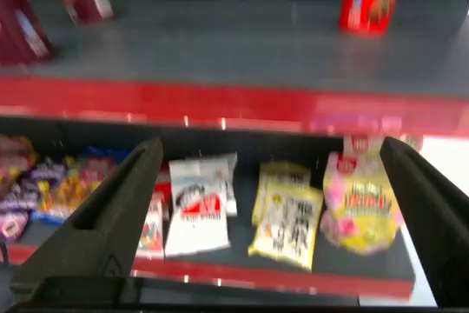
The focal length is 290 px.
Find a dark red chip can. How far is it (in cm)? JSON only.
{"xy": [366, 16], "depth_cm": 36.8}
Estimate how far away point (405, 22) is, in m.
0.429
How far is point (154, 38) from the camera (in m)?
0.387
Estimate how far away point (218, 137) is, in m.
0.749
